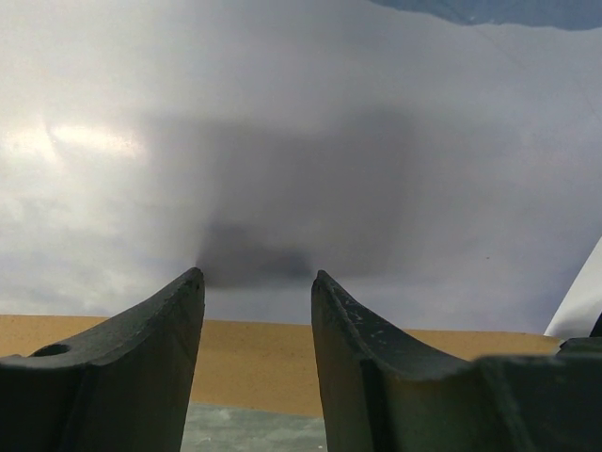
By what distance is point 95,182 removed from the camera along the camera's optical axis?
124 mm

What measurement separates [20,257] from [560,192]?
192 millimetres

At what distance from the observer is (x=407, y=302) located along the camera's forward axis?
168 millimetres

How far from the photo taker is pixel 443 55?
0.394 feet

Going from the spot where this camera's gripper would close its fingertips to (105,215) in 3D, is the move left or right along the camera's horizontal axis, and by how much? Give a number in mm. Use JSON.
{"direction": "left", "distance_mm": 48}

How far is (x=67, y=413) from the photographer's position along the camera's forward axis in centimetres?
5.2

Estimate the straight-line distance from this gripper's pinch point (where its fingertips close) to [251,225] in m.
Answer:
0.020

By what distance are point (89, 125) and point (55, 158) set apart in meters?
0.016

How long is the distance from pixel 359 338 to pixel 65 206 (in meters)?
0.103

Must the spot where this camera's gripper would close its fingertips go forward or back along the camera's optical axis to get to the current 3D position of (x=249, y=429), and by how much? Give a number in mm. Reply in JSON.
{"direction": "forward", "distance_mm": 60}

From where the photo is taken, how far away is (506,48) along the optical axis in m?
0.122

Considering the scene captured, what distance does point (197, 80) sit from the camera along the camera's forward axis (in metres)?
0.114

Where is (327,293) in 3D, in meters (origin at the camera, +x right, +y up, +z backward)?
(0.007, -0.019, -0.116)

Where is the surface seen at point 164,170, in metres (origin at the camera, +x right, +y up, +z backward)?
(-0.043, 0.017, -0.126)

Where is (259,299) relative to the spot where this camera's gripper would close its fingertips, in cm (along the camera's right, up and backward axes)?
(0.0, -1.0, -0.9)

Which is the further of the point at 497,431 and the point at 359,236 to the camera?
the point at 359,236

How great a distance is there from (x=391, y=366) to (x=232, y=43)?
92 millimetres

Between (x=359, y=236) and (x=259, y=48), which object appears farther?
(x=359, y=236)

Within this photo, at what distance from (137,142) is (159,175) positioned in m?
0.012

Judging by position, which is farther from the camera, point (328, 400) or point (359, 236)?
point (359, 236)

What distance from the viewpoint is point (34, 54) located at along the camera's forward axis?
104 millimetres

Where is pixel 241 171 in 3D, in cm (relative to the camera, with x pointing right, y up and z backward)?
(-1.9, 1.7, -12.9)

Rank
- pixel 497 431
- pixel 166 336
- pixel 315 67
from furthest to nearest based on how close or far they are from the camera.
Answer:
pixel 315 67 → pixel 166 336 → pixel 497 431

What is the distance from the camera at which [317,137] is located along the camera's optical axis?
0.127 meters

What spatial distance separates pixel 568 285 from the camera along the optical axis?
0.175 meters

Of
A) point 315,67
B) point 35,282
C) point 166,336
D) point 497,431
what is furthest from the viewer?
point 35,282
